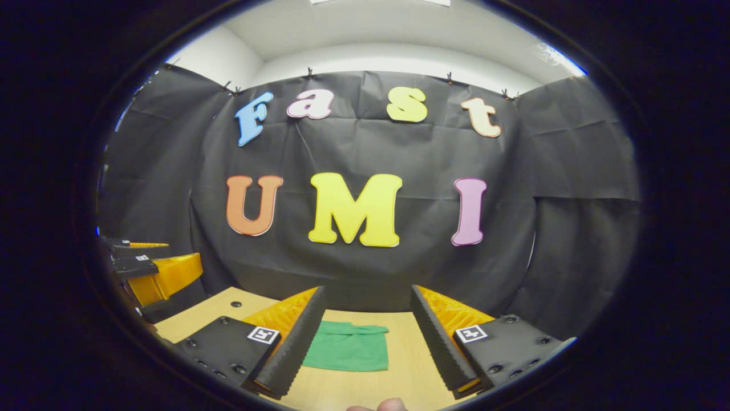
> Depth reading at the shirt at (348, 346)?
17.2in
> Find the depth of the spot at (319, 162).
28.0in
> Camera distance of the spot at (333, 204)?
27.5in
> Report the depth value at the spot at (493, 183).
25.7in
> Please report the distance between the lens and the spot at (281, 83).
29.0in
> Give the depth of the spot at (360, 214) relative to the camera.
27.2in
